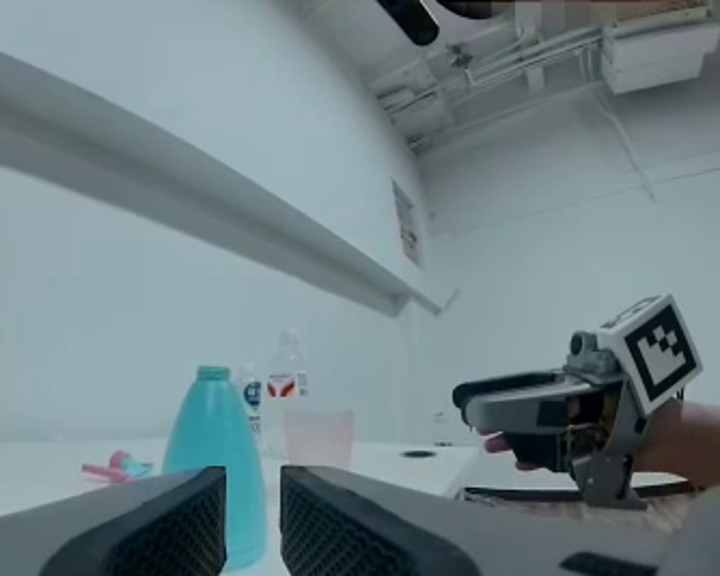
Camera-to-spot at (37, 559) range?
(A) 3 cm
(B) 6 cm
A
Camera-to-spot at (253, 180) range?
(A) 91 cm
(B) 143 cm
A
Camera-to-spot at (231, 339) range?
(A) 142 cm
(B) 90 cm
B
